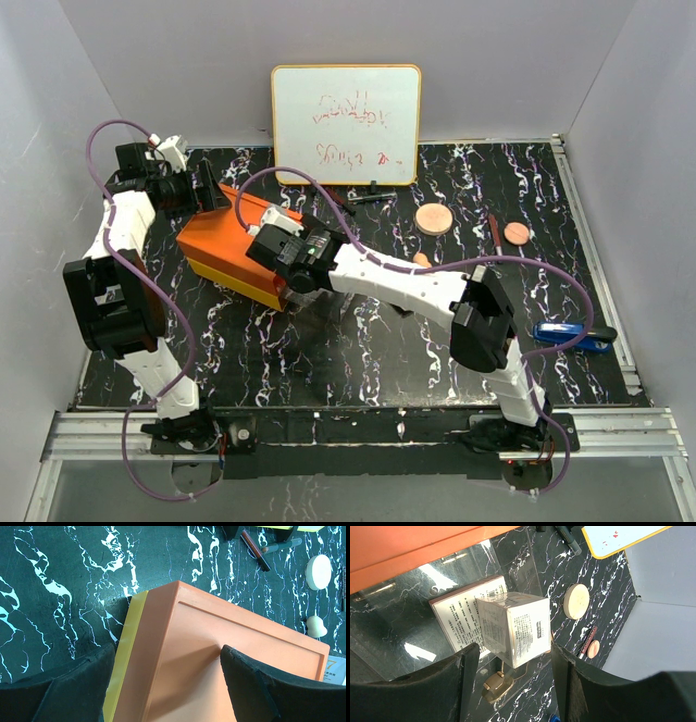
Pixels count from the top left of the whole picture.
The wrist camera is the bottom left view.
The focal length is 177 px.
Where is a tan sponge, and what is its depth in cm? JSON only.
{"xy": [316, 627], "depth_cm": 42.8}
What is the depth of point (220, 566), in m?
0.323
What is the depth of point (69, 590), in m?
0.225
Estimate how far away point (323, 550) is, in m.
0.461
